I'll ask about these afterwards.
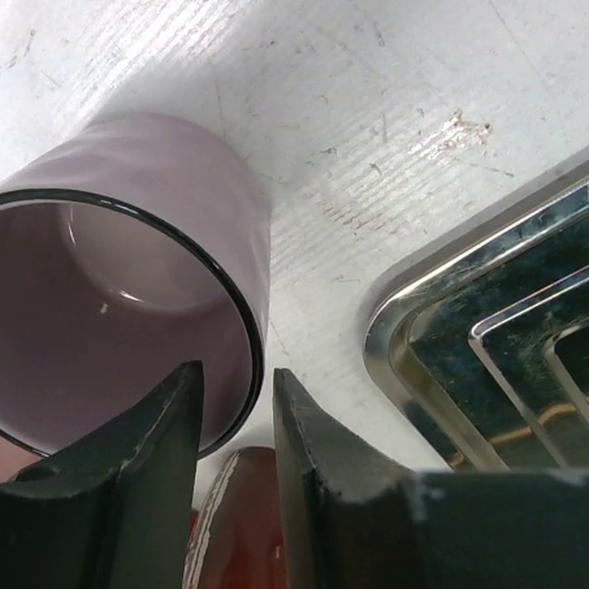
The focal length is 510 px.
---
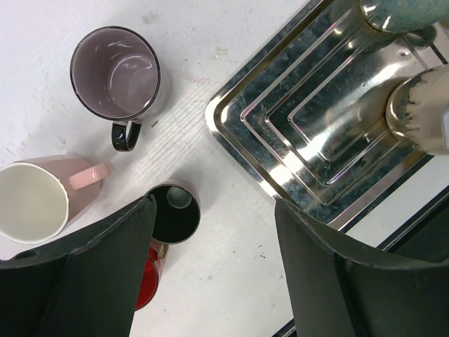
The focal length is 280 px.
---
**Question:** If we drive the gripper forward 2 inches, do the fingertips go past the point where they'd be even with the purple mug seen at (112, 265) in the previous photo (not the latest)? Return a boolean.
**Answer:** False

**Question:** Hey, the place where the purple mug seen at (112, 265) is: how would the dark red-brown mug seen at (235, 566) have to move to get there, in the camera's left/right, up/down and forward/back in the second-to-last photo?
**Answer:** Left by 1.9 inches, up by 4.7 inches, back by 0.0 inches

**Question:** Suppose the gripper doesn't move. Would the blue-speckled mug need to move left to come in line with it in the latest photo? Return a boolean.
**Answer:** True

